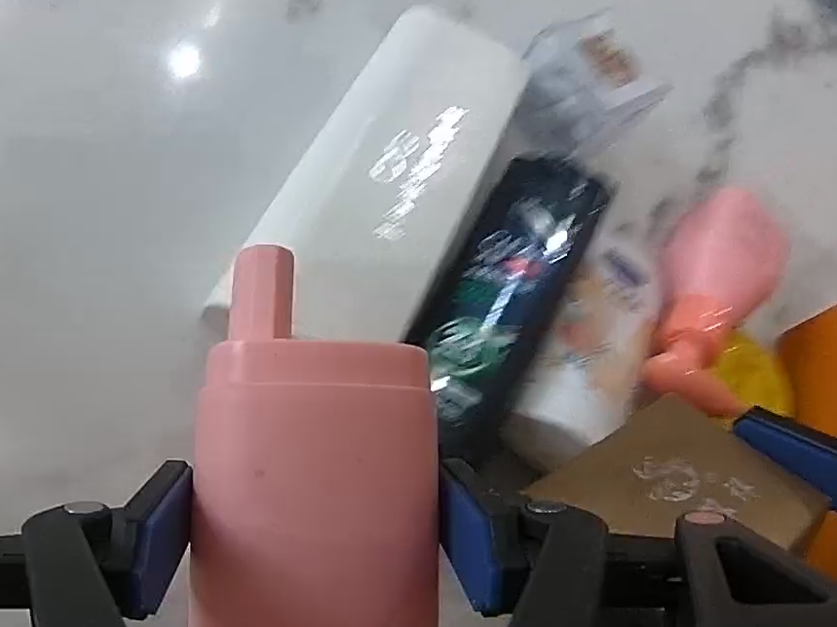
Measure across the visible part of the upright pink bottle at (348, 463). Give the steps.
Actual span ≈ 4.6 cm
Endpoints: (193, 461), (438, 465)
Span in the image = √((438 - 193)² + (465 - 461)²) = 245 px
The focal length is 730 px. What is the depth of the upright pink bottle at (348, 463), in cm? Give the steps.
Depth = focal length × actual span / span in the image = 730 × 4.6 / 245 = 13.7 cm
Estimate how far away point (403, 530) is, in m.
0.127
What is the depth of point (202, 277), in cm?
24.7
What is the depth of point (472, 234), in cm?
25.6
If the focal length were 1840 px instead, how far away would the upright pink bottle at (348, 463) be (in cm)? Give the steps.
Depth = focal length × actual span / span in the image = 1840 × 4.6 / 245 = 34.5 cm
